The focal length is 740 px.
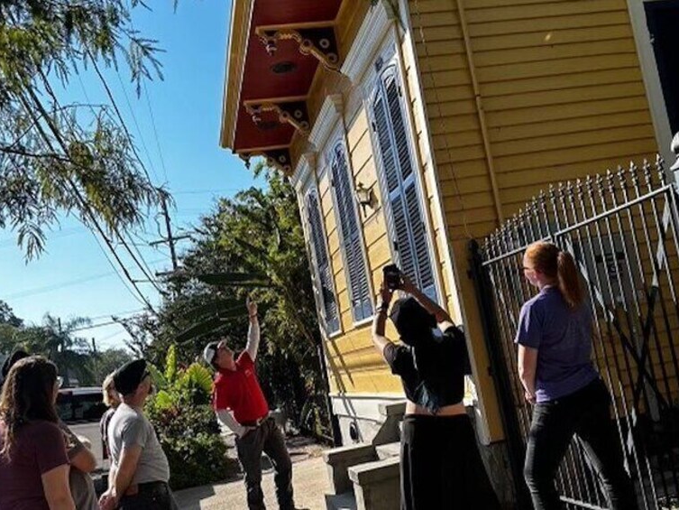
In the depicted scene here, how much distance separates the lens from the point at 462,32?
6.11m

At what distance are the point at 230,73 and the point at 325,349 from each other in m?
4.39

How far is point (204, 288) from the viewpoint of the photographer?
92.8 ft

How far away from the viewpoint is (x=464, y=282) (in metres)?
5.73

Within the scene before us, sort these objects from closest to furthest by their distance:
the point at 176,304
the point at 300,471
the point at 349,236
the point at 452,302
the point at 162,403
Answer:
the point at 452,302, the point at 349,236, the point at 300,471, the point at 162,403, the point at 176,304

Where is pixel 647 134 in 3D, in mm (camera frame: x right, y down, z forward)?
(2641, -1027, 6289)

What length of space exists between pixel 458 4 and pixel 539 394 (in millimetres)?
3569

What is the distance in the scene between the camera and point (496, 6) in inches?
246

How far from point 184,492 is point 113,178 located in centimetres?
690

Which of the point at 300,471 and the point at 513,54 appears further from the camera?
the point at 300,471

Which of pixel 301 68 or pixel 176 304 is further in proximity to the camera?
pixel 176 304

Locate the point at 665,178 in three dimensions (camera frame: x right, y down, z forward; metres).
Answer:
(1.60, -0.38, 3.60)

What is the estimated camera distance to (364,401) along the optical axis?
8.92 metres

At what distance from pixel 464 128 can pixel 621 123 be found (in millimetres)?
1432

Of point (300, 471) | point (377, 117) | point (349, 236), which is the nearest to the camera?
point (377, 117)

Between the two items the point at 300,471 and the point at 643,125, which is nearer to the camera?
the point at 643,125

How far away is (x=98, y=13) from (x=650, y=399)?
4966 millimetres

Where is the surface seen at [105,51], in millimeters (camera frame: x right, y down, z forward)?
(-1642, -1427, 5227)

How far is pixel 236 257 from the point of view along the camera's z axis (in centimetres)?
1878

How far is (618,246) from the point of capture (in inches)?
240

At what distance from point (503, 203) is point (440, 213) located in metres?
0.55

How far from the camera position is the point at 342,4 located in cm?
761

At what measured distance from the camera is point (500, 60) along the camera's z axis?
6.17 m
